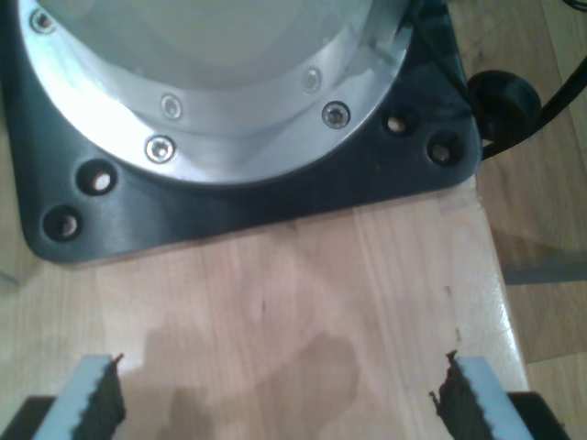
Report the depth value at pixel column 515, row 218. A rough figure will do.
86 cm.
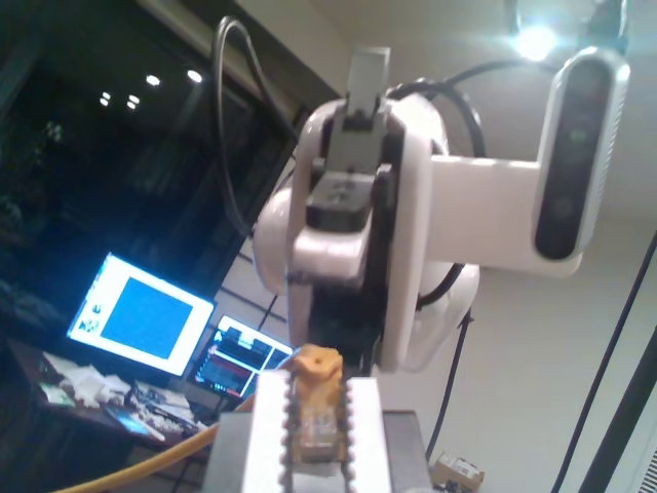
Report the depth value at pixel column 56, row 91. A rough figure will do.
228 cm.
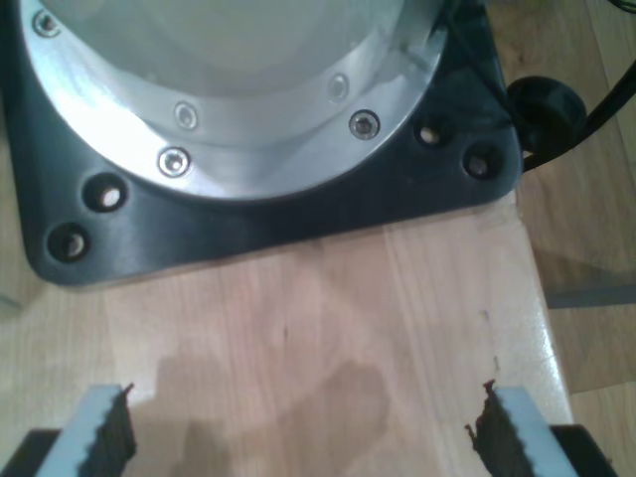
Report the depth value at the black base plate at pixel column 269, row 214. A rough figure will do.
18 cm.
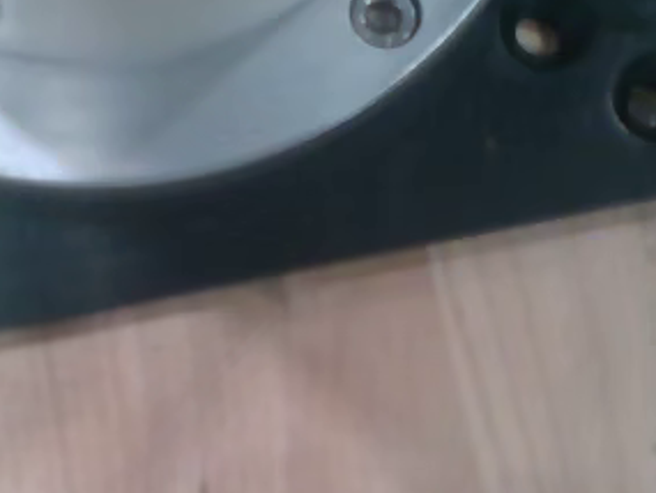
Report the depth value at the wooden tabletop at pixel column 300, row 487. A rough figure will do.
18 cm.
